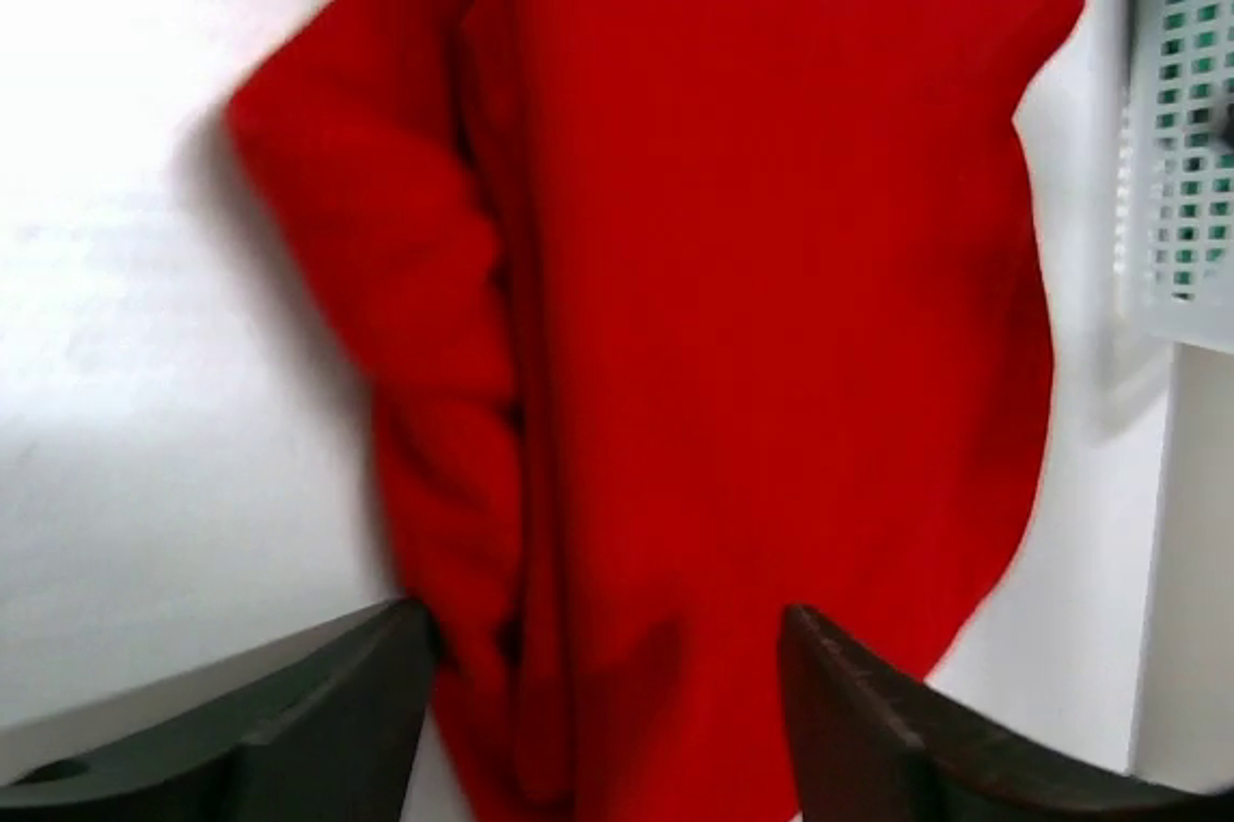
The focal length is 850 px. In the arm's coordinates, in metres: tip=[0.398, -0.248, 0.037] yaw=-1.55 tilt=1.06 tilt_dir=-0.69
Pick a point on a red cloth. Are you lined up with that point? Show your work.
Red cloth: pixel (674, 275)
Spot straight below the gripper: (600, 621)
Gap right in the image ≈ 0.018 m
Gap up in the image ≈ 0.061 m
Image right, in the arm's axes = (cos(yaw), sin(yaw)) = (cos(-1.55), sin(-1.55)) = (0.021, -1.000)
Image up, in the arm's axes = (-sin(yaw), cos(yaw)) = (1.000, 0.021)
Move = gap right · image right + gap up · image up = 0.018 · (0.021, -1.000) + 0.061 · (1.000, 0.021) = (0.061, -0.017) m
New position = tip + move = (0.398, -0.248) + (0.061, -0.017) = (0.459, -0.265) m
Length of the move = √(0.061² + (-0.017)²) = 0.063 m
Lined up (within 0.02 m)? 0.063 ≥ 0.02, so no
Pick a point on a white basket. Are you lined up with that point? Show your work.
White basket: pixel (1224, 275)
Spot straight below the gripper: (600, 621)
Gap right in the image ≈ 0.405 m
Gap up in the image ≈ 0.094 m
Image right, in the arm's axes = (cos(yaw), sin(yaw)) = (cos(-1.55), sin(-1.55)) = (0.021, -1.000)
Image up, in the arm's axes = (-sin(yaw), cos(yaw)) = (1.000, 0.021)
Move = gap right · image right + gap up · image up = 0.405 · (0.021, -1.000) + 0.094 · (1.000, 0.021) = (0.103, -0.403) m
New position = tip + move = (0.398, -0.248) + (0.103, -0.403) = (0.501, -0.651) m
Length of the move = √(0.103² + (-0.403)²) = 0.416 m
Lined up (within 0.02 m)? 0.416 ≥ 0.02, so no
